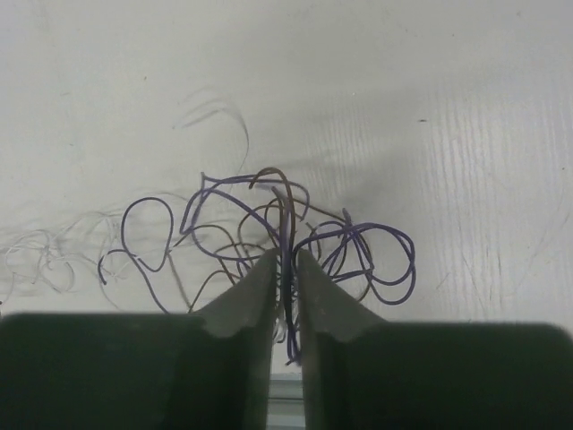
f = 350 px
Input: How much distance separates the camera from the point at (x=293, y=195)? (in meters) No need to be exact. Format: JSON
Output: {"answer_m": 0.26}
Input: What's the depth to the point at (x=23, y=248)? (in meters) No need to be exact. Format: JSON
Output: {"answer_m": 0.35}
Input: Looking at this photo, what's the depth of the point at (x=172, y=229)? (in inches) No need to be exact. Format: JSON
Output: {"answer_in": 12}
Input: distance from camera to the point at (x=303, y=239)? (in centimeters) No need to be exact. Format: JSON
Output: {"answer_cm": 26}
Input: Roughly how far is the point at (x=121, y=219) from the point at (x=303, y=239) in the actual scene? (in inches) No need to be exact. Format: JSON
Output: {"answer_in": 7}
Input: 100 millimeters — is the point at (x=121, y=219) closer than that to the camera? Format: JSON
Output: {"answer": false}
